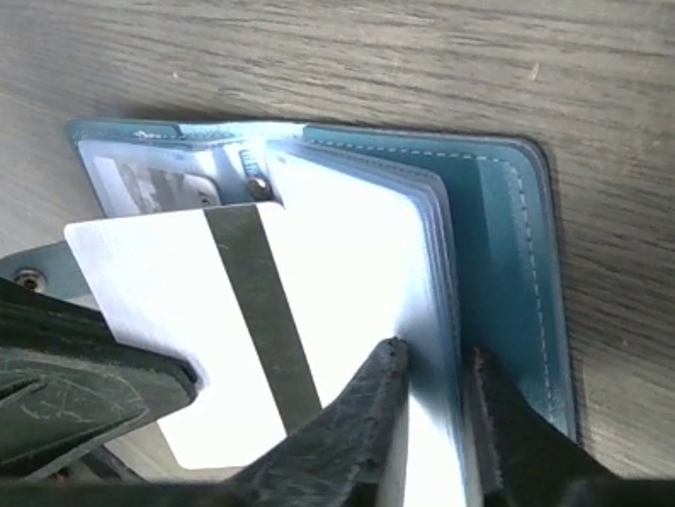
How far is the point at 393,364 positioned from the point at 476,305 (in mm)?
21

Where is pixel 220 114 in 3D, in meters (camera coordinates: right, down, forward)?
(-0.027, -0.033, 0.186)

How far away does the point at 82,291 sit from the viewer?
243 mm

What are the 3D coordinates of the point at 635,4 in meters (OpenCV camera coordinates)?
(0.040, -0.034, 0.096)

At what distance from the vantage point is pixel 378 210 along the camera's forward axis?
138mm

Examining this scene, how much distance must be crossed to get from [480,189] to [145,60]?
0.359ft

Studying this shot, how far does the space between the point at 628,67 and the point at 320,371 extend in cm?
11.5

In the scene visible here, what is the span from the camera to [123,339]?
7.93 inches

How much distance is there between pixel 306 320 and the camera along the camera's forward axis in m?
0.182

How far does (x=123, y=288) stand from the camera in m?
0.190

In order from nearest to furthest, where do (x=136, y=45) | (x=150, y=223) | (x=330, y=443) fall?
(x=330, y=443) < (x=150, y=223) < (x=136, y=45)

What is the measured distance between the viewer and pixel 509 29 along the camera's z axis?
4.45 inches

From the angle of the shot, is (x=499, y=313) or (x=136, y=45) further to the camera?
(x=136, y=45)

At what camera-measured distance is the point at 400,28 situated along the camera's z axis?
5.10 inches

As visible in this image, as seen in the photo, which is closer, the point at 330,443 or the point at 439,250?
the point at 330,443

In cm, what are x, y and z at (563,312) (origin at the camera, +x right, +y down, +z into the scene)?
(4.1, 1.1, 12.9)

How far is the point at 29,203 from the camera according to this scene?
1.065ft

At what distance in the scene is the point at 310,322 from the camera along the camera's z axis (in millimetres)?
181

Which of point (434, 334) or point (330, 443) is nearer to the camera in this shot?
point (330, 443)

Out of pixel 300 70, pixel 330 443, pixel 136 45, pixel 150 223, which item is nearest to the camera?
pixel 330 443

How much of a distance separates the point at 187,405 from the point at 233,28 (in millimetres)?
99

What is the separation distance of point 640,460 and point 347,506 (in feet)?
0.289
